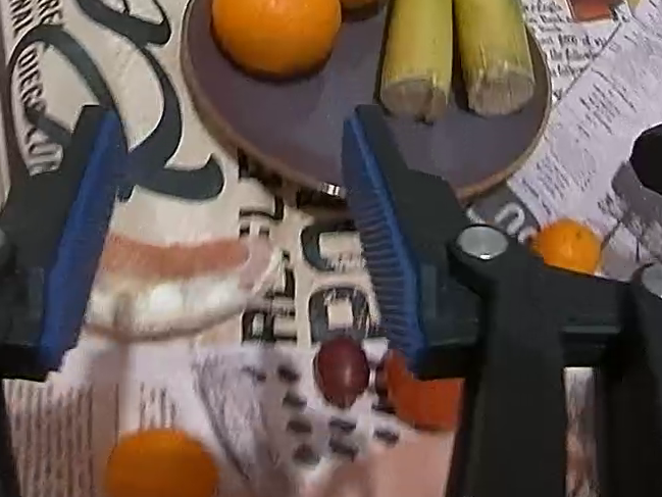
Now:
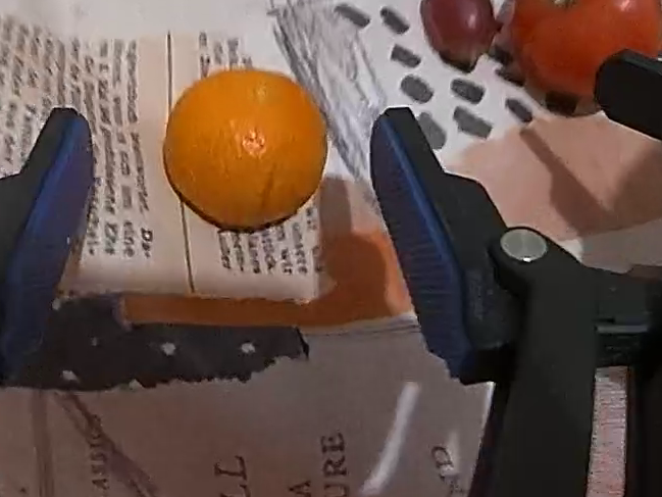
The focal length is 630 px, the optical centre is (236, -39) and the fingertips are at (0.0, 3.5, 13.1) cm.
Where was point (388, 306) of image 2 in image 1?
out of view
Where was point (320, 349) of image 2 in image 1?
out of view
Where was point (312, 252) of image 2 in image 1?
out of view
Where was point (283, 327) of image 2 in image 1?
out of view
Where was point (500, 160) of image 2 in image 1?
[363, 473]
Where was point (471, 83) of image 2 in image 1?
[346, 419]
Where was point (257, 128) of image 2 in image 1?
[171, 463]
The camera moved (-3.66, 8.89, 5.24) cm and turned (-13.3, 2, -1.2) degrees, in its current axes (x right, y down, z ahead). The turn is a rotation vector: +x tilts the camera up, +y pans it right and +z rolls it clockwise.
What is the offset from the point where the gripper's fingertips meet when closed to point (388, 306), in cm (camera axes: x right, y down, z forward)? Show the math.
Same point in image 1: out of view, so can't triangulate
Depth: about 12.9 cm
Right of the camera: about 3.6 cm
Down from the camera: about 8.1 cm
From the fingertips = (right, down, depth) - fingertips = (3.6, 8.1, 12.9) - (0.0, 3.5, 13.1) = (3.6, 4.6, -0.2) cm
Between the fingers? no
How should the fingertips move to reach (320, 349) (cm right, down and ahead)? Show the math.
Same point in image 1: out of view, so can't triangulate
Depth: about 11.5 cm
Right of the camera: about 1.8 cm
Down from the camera: about 8.3 cm
From the fingertips = (right, down, depth) - fingertips = (1.8, 8.3, 11.5) - (0.0, 3.5, 13.1) = (1.8, 4.8, -1.6) cm
Between the fingers? no
